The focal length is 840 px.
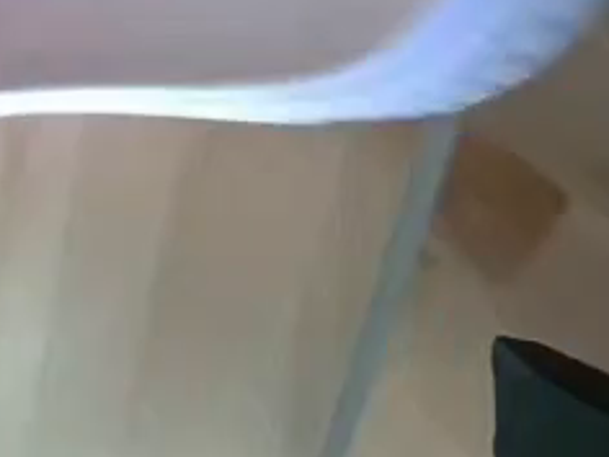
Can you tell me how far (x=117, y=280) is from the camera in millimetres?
161

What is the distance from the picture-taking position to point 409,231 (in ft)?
0.408

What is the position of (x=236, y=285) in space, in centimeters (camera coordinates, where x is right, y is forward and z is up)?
(-1.2, 14.3, -1.0)

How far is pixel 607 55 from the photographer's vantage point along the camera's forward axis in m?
0.254

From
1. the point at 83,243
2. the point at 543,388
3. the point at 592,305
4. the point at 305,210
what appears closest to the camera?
the point at 543,388

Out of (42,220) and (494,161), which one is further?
(494,161)

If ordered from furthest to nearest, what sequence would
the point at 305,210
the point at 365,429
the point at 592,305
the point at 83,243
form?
the point at 365,429, the point at 592,305, the point at 83,243, the point at 305,210

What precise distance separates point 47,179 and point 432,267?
15.5 centimetres

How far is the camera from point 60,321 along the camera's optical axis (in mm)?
174

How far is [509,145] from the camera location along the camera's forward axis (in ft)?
0.895

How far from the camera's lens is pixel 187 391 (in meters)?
0.152

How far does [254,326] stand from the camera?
0.141m

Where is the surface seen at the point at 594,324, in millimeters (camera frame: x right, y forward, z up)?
(84, 262, -28)

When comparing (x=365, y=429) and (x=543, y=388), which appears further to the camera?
(x=365, y=429)

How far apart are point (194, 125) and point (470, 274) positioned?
0.523 ft

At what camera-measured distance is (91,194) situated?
16.5 cm

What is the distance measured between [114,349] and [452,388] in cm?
15.6

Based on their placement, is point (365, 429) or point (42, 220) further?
point (365, 429)

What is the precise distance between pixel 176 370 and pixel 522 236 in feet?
0.496

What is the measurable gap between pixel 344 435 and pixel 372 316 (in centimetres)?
2.1

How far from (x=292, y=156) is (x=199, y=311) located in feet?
0.113

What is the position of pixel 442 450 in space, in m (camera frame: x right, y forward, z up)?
(0.045, 0.295, -0.076)

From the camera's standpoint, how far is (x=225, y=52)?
130 mm
